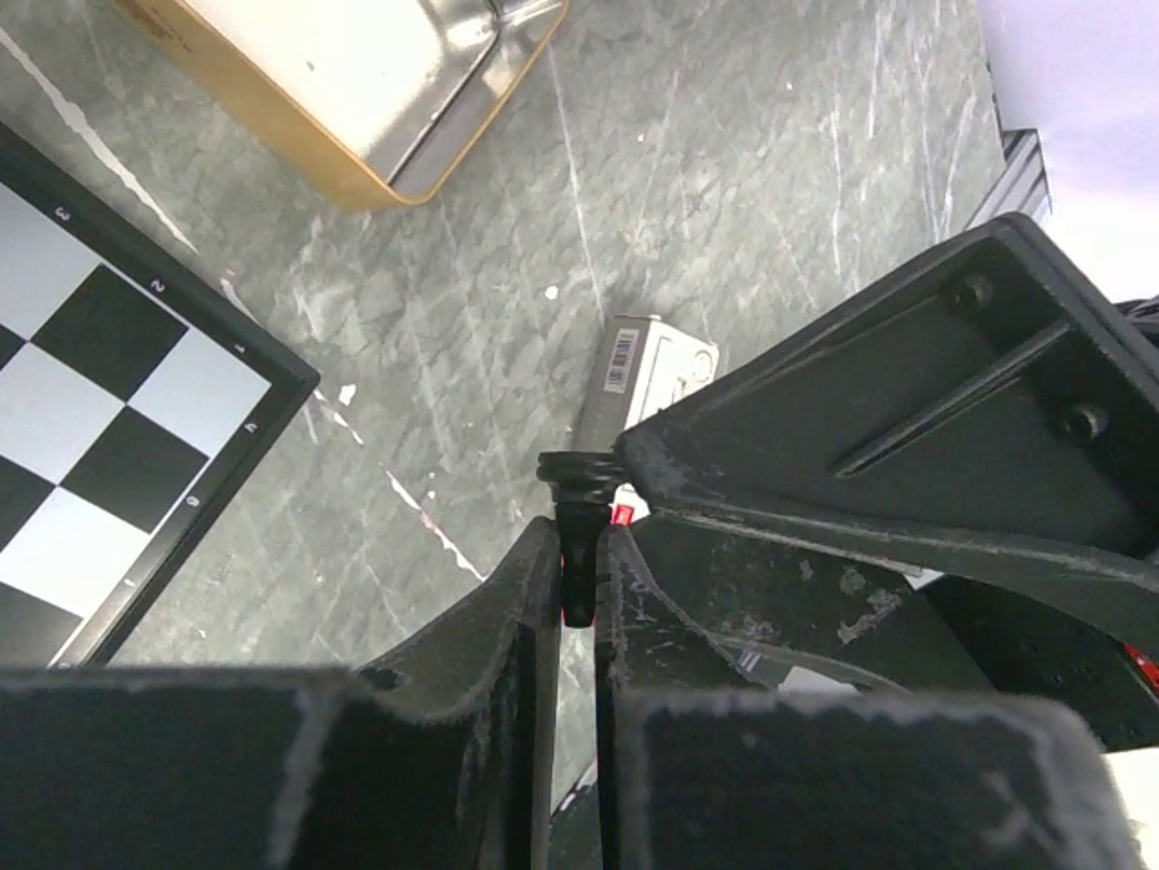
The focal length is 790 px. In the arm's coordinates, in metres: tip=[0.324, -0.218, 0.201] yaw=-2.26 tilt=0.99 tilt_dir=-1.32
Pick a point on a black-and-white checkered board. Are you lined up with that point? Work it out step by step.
Black-and-white checkered board: pixel (55, 406)
Going straight down, the gripper lands at: (266, 429)
Offset right in the image ≈ -0.063 m
Offset up in the image ≈ 0.013 m
Image right, in the arm's axes = (cos(yaw), sin(yaw)) = (cos(-2.26), sin(-2.26)) = (-0.636, -0.772)
Image up, in the arm's axes = (-sin(yaw), cos(yaw)) = (0.772, -0.636)
Move = offset right * image right + offset up * image up = -0.063 * (-0.636, -0.772) + 0.013 * (0.772, -0.636) = (0.050, 0.040) m
New position = tip + move = (0.324, -0.218) + (0.050, 0.040) = (0.374, -0.178) m
Length of the move = sqrt(0.050^2 + 0.040^2) = 0.064 m
Lined up (within 0.02 m)? 0.064 >= 0.02, so no
